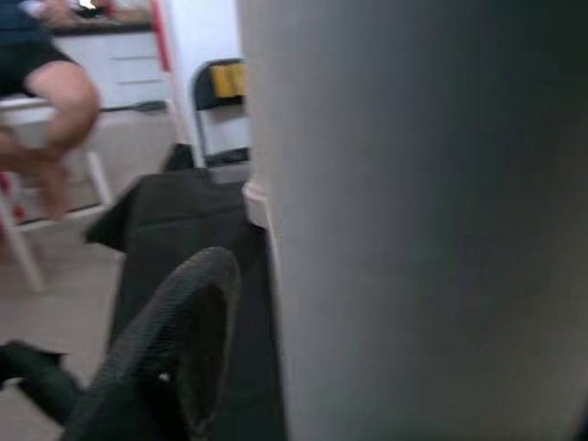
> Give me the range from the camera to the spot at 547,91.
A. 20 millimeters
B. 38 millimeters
B. 38 millimeters
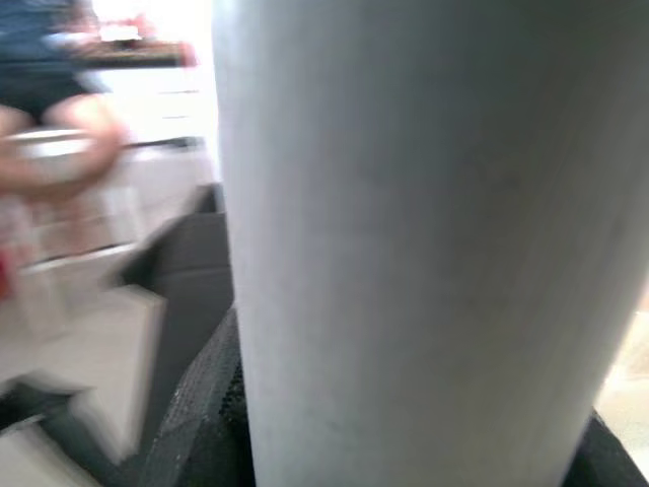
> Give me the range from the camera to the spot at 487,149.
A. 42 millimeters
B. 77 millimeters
A. 42 millimeters
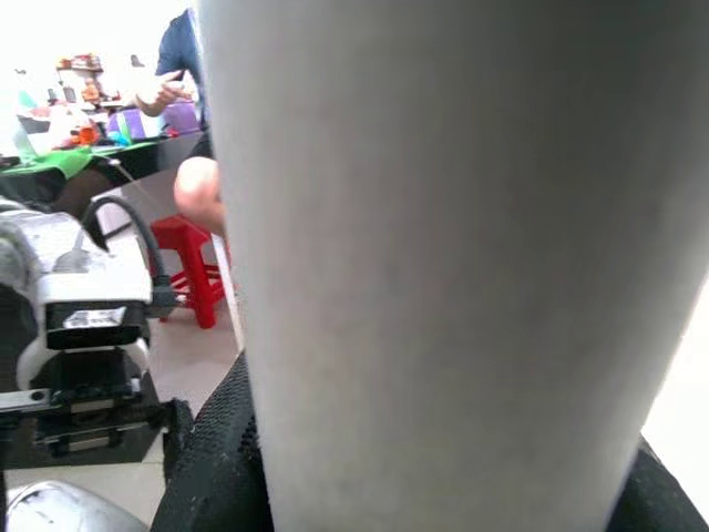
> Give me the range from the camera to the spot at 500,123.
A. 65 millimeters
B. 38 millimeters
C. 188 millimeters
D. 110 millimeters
B. 38 millimeters
